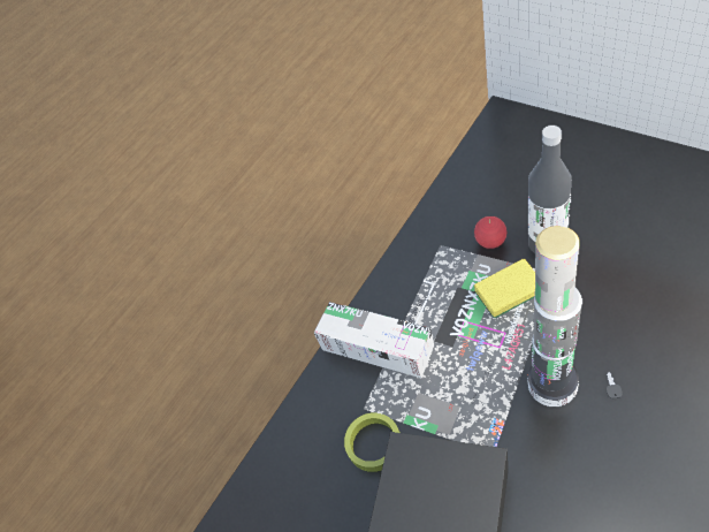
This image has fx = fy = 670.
distance from the bottle at x=548, y=188 to the sponge at x=507, y=288 is roughly 21 centimeters
The camera depth at the sponge at x=507, y=288 is 124 centimeters.
Pixel x=6, y=426 lies at roughly 211 centimeters from the camera.
The segment joining pixel x=634, y=182 and pixel x=420, y=375 has a length of 62 centimeters.
From the camera's viewpoint, the farther of the can at x=556, y=267 and the bottle at x=548, y=188 is the bottle.
Pixel x=634, y=182 sits 135 centimeters from the camera.
